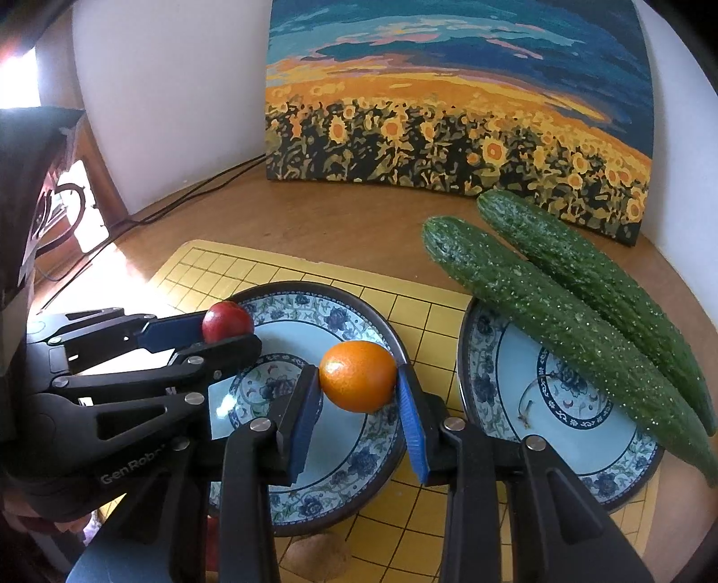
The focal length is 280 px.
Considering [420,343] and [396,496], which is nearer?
[396,496]

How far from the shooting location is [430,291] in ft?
0.61

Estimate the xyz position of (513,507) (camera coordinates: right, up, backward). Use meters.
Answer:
(0.042, -0.057, -0.051)

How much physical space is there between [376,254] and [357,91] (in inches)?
7.74

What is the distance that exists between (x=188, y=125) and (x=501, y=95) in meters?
0.43

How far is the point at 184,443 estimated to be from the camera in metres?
0.06

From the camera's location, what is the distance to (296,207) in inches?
11.00

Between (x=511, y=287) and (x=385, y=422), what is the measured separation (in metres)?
0.09

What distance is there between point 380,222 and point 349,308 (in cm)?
11.6

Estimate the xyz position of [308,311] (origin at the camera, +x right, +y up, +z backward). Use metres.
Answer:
(-0.032, -0.007, -0.173)

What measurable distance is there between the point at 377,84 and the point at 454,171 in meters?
0.13

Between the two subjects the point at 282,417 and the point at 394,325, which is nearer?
the point at 282,417

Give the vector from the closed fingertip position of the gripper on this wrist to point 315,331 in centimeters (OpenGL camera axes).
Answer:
(-2.8, 1.8, -3.7)

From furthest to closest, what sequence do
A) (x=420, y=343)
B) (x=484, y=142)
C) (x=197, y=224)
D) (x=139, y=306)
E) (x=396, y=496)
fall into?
(x=197, y=224) > (x=484, y=142) > (x=139, y=306) > (x=420, y=343) > (x=396, y=496)

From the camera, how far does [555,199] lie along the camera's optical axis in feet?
0.76

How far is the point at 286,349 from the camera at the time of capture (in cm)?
15.9

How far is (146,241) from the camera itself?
0.28m

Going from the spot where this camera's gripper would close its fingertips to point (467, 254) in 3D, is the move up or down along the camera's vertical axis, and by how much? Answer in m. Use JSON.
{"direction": "up", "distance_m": 0.061}

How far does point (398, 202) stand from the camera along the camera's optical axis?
270mm

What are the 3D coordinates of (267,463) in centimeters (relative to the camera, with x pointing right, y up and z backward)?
(-2.4, -4.3, -6.1)

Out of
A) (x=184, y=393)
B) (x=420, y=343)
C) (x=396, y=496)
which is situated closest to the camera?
(x=184, y=393)

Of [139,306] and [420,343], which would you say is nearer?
[420,343]

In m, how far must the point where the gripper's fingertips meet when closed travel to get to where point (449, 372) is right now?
0.05

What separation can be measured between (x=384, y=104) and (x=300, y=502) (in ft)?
1.12

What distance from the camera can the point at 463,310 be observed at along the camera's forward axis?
174mm

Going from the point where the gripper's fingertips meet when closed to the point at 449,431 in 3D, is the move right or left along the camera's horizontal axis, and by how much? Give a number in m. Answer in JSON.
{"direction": "right", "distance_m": 0.026}

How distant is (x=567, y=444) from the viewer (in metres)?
0.10
